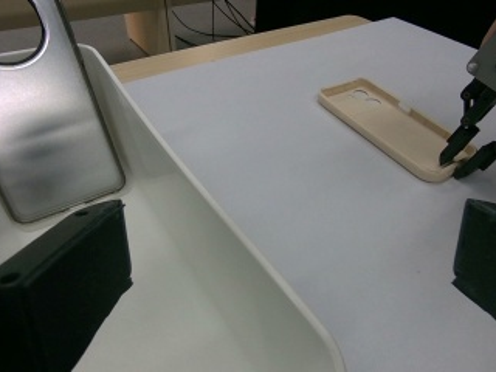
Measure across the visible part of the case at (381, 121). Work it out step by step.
Actual size ≈ 16.6 cm
Edge pixels: (327, 88), (454, 166)
Size in the image = √((454 − 327)² + (166 − 88)²) = 149 px
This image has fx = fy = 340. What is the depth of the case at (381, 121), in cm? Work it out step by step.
Distance = focal length × actual size / size in the image = 340 × 16.6 / 149 = 37.9 cm
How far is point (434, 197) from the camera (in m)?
0.294
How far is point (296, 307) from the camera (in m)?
0.114
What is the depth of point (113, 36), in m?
2.092
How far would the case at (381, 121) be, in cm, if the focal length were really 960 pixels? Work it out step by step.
Distance = focal length × actual size / size in the image = 960 × 16.6 / 149 = 107.0 cm
